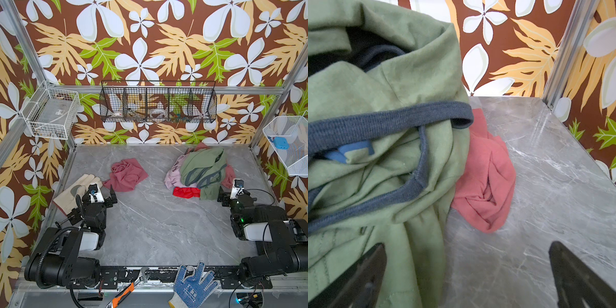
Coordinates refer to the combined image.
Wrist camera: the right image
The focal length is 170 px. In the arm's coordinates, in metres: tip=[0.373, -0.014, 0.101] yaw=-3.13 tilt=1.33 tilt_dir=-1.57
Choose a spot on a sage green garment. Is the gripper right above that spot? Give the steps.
Sage green garment: pixel (340, 133)
Going straight down, the gripper lands at: (458, 298)
Offset right in the image ≈ -0.077 m
Offset up in the image ≈ 0.049 m
Image right, in the arm's axes = (cos(yaw), sin(yaw)) = (cos(-3.13), sin(-3.13)) = (-1.000, -0.012)
Image up, in the arm's axes = (-sin(yaw), cos(yaw)) = (0.012, -1.000)
Move = offset right × image right + offset up × image up = -0.077 × (-1.000, -0.012) + 0.049 × (0.012, -1.000) = (0.078, -0.048) m
Goal = tip + move = (0.373, -0.014) + (0.078, -0.048) = (0.451, -0.062) m
Distance to move = √(0.078² + (-0.048)²) = 0.092 m
Lined up (within 0.02 m)? 0.092 ≥ 0.02, so no
